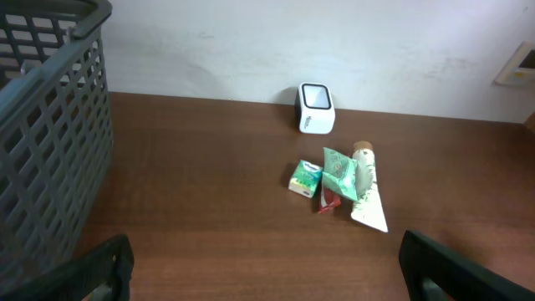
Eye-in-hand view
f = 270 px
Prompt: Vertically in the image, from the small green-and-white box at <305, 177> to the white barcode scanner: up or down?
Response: up

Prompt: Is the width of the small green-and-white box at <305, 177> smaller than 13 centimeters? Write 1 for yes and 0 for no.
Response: 1

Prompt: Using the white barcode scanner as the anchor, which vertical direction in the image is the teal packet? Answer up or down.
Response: down

